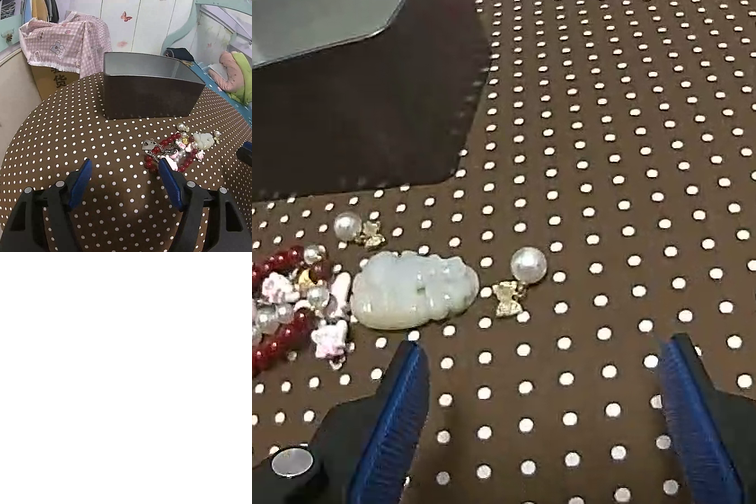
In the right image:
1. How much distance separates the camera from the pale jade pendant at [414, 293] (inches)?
I'd say 6.9 inches.
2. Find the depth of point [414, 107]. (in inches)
About 7.6 inches from the camera.
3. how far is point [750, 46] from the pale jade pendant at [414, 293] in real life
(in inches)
Around 7.1 inches.
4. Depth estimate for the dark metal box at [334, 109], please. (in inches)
7.7 inches, roughly.
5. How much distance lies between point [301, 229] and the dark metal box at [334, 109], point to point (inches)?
approx 2.3 inches
